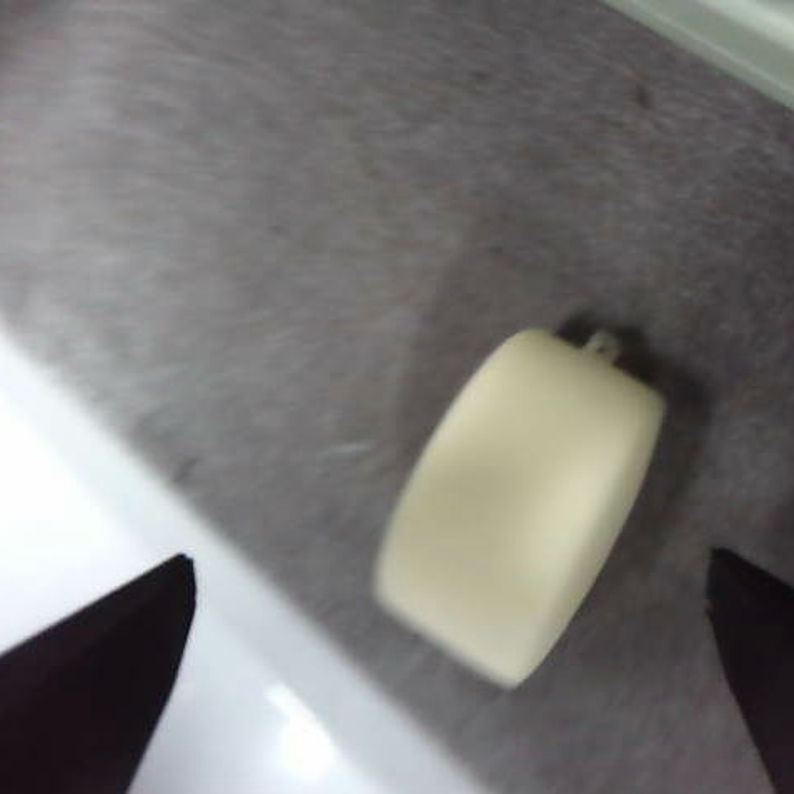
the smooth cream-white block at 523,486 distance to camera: 0.13 m
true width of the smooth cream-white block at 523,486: 0.04 m
